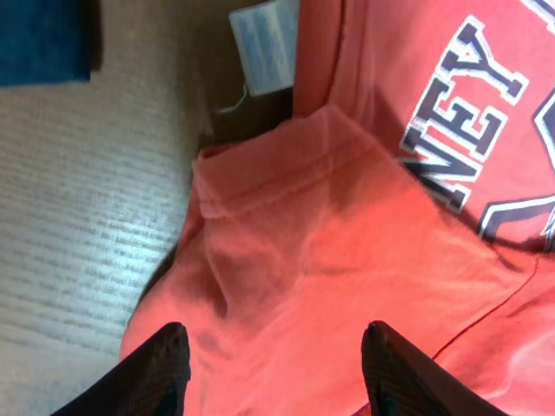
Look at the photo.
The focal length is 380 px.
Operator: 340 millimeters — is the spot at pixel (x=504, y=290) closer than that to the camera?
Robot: Yes.
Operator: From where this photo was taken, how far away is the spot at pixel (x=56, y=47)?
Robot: 11.8 centimeters.
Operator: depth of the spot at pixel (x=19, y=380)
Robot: 17.0 centimeters.
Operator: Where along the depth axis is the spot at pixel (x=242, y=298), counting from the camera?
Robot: 15.8 centimeters.
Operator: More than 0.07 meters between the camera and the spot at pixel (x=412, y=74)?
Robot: Yes.
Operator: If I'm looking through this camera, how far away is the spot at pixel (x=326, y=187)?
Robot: 16.0 centimeters.
